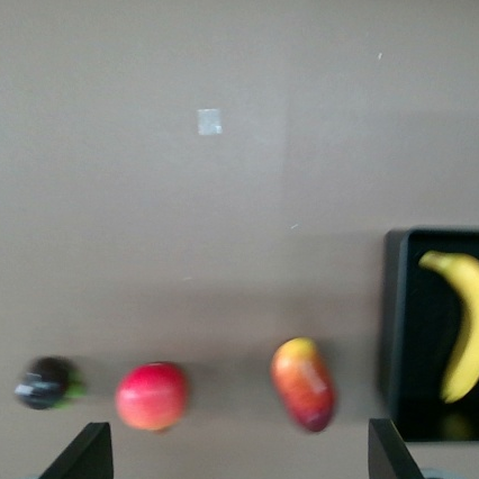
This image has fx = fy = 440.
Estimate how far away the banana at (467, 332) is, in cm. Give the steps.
True size ~ 16.3 cm
Endpoints: (455, 253), (476, 381)
Apparent size = sqrt((476 - 455)**2 + (381 - 253)**2) = 130 px
Distance from the camera = focal length * true size / apparent size = 440 * 16.3 / 130 = 55.2 cm
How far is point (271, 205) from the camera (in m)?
0.533
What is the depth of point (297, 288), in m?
0.551
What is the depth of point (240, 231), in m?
0.537
